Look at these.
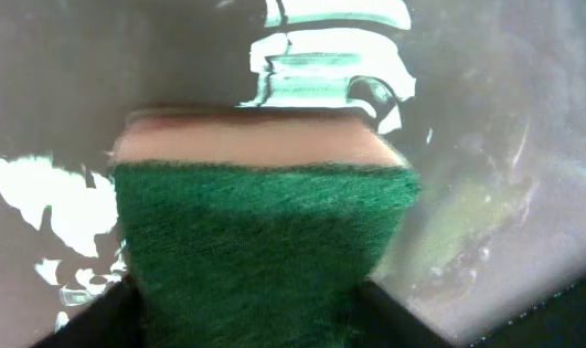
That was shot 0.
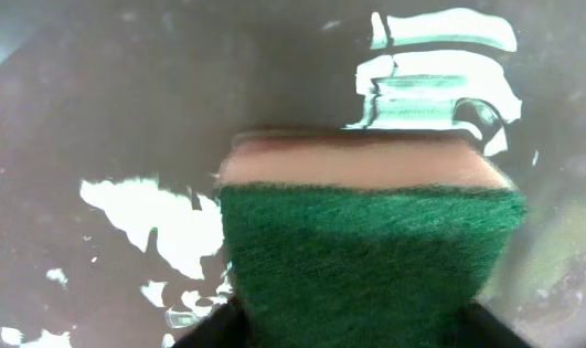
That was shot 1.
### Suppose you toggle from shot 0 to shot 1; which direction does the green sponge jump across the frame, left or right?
right

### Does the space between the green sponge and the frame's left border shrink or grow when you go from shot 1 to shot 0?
shrink

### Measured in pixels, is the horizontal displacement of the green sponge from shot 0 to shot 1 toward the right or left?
right

